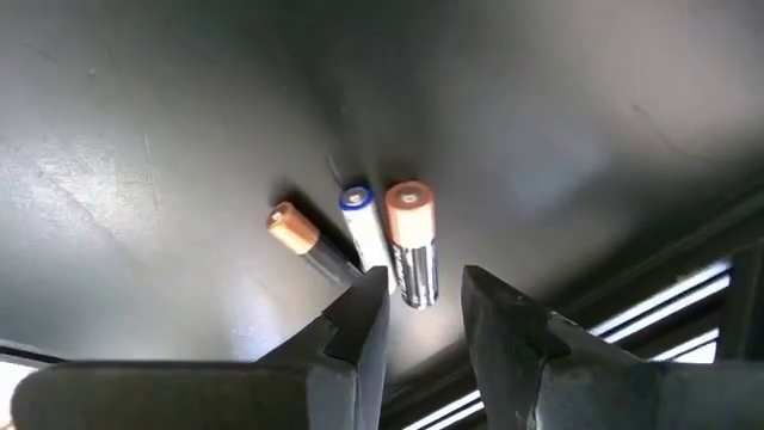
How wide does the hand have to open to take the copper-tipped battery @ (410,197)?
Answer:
~13 millimeters.
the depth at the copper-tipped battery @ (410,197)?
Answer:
~112 millimeters.
